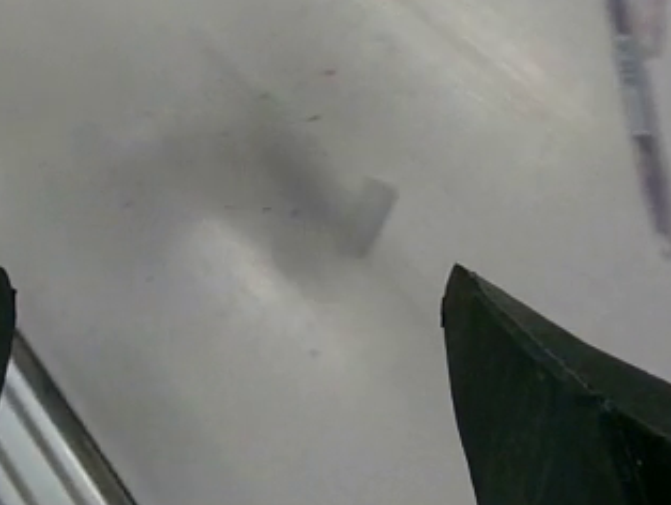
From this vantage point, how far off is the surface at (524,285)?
16.2 in
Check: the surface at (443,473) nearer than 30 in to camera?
yes
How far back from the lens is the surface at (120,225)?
19.5 in
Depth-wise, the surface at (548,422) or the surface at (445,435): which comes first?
the surface at (548,422)
